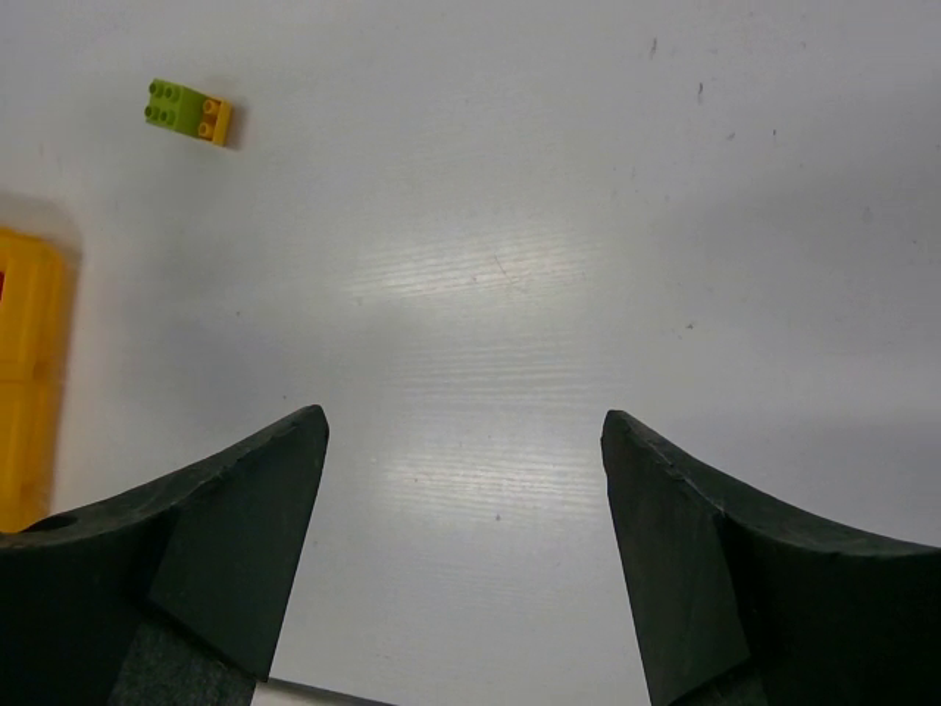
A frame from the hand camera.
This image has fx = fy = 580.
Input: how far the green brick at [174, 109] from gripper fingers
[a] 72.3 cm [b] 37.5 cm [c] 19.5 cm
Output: [b] 37.5 cm
